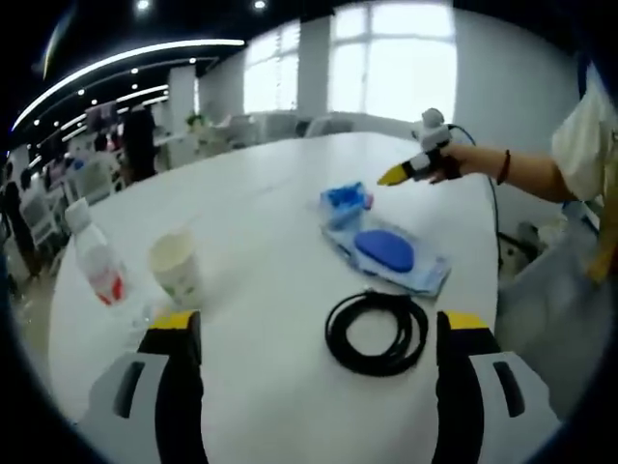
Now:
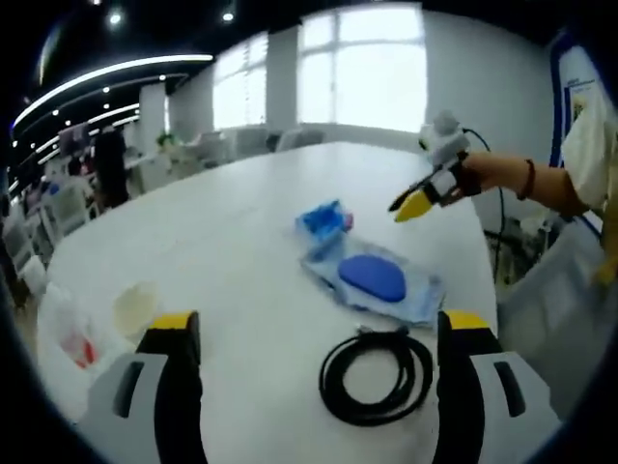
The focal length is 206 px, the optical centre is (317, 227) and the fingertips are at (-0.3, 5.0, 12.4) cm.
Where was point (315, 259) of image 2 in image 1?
[335, 228]
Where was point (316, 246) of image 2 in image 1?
[337, 218]
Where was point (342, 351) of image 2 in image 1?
[347, 307]
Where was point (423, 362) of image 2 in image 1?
[420, 324]
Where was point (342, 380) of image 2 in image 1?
[345, 333]
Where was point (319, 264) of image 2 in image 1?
[338, 232]
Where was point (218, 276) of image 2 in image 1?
[244, 240]
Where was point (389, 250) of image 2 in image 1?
[402, 229]
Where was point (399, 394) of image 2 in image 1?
[398, 349]
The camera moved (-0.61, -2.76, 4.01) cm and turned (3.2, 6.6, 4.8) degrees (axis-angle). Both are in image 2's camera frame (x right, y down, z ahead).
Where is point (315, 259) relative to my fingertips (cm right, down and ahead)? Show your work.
In image 1: (335, 228)
Lens distortion: small
Corrected for the turn = (335, 228) rotated by (-3.2, -6.6, -4.8) degrees = (312, 239)
Disparity in y = 239 − 259 = -20 px
Pixels from centre = 239 − 227 = 12 px
Depth = (focal length × move down − pixels from centre × move ahead) ÷ disparity = (206 × (-2.76) − 12 × 4.01) ÷ (-20) = (-568.56 − 48.12) ÷ (-20) = -616.68 ÷ (-20) = 30.8 cm
Right of the camera = (x − centre x) × depth ÷ focal length = (315 − 317) × 30.8 ÷ 206 = -0.3 cm
Down from the camera = (y − centre y) × depth ÷ focal length = (259 − 227) × 30.8 ÷ 206 = 4.8 cm
From the fingertips = (right, down, depth) − fingertips = (-0.3, 4.8, 30.8) − (-0.3, 5.0, 12.4) = (0.0, -0.2, 18.4) cm
Between the fingers? no
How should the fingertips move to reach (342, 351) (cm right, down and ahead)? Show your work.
In image 1: (347, 307)
Lens distortion: too large to triangulate
Depth ≈ 18.5 cm
Right of the camera ≈ 2.6 cm
Down from the camera ≈ 13.0 cm
From the fingertips = (right, down, depth) − fingertips = (2.6, 13.0, 18.5) − (-0.3, 5.0, 12.4) = (2.9, 8.0, 6.1) cm
Between the fingers? no
